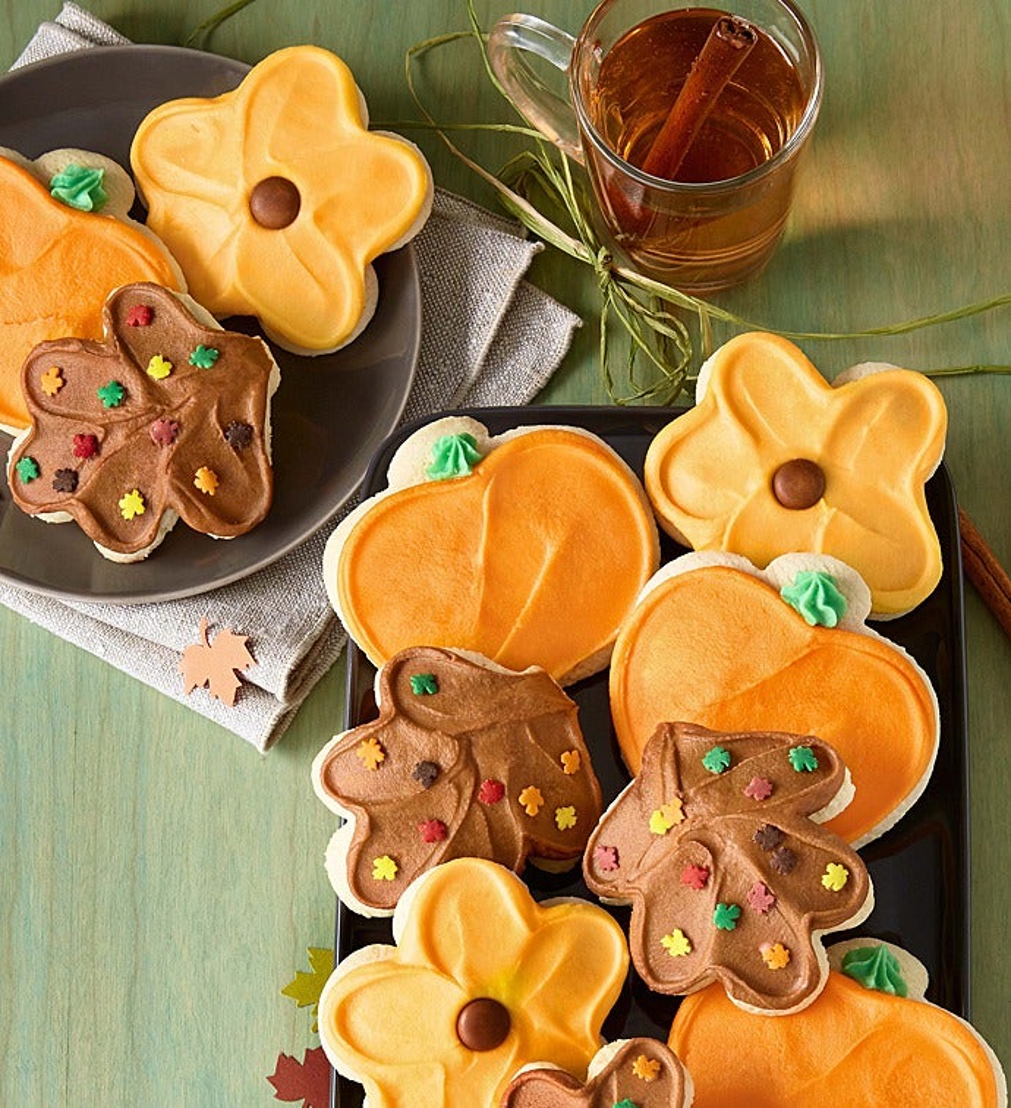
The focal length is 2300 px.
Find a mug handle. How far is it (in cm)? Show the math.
Location: (528, 81)
Edge pixels: (509, 15), (580, 164)
Apparent span = sqrt((580 - 509)**2 + (164 - 15)**2) = 165 px
True span ~ 4.8 cm
Depth = focal length * true span / apparent span = 2300 * 4.8 / 165 = 66.9 cm
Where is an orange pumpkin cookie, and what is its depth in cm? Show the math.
Location: (497, 548)
Edge pixels: (324, 566), (655, 534)
Apparent span = sqrt((655 - 324)**2 + (566 - 534)**2) = 333 px
True span ~ 8.9 cm
Depth = focal length * true span / apparent span = 2300 * 8.9 / 333 = 61.5 cm
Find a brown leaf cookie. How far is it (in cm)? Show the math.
Location: (453, 776)
Edge pixels: (327, 852), (576, 726)
Apparent span = sqrt((576 - 327)**2 + (852 - 726)**2) = 279 px
True span ~ 7.1 cm
Depth = focal length * true span / apparent span = 2300 * 7.1 / 279 = 58.5 cm
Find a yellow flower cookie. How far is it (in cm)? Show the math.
Location: (472, 990)
Edge pixels: (323, 1045), (621, 931)
Apparent span = sqrt((621 - 323)**2 + (1045 - 931)**2) = 319 px
True span ~ 8.1 cm
Depth = focal length * true span / apparent span = 2300 * 8.1 / 319 = 58.4 cm
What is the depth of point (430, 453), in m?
0.62
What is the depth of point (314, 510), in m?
0.66
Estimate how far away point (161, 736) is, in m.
0.69
